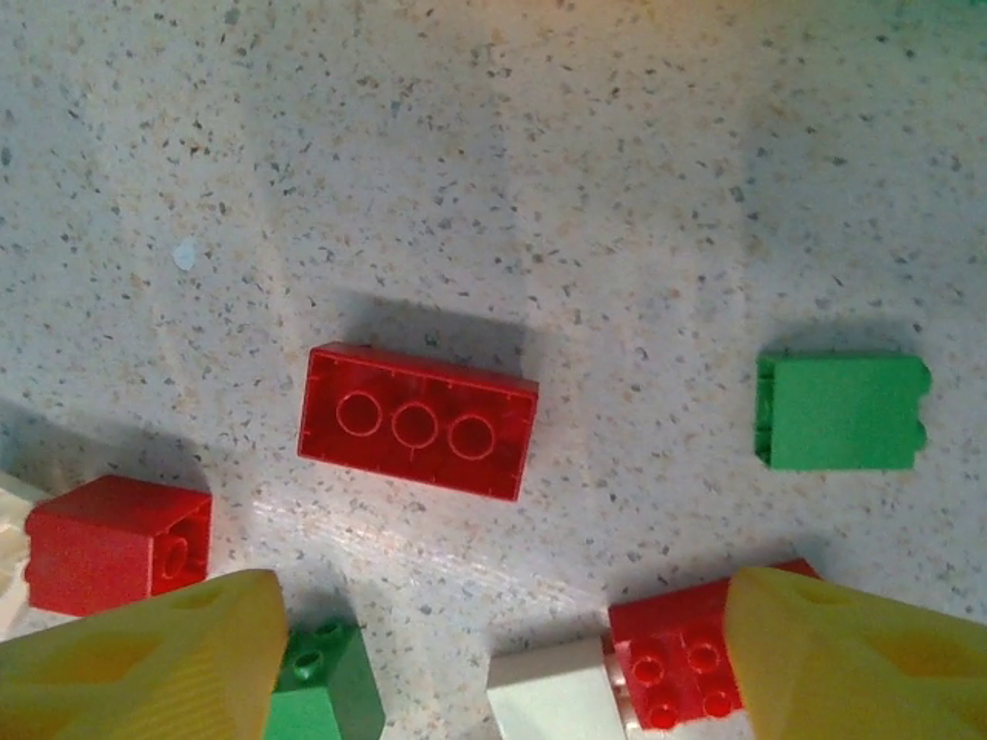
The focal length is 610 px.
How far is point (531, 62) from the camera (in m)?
0.169
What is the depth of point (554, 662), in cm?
19.1
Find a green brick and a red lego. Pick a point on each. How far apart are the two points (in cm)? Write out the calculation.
Green brick: at (835, 412), depth ≈ 16.3 cm
Red lego: at (395, 415), depth ≈ 16.7 cm
Gap in the image plane ≈ 12.0 cm
Depth gap = 16.7 - 16.3 = 0.4 cm
Straight-line distance = sqrt(gap in the image plane^2 + depth gap^2) = sqrt(12.0^2 + 0.4^2) = 12.0 cm
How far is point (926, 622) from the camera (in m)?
0.071
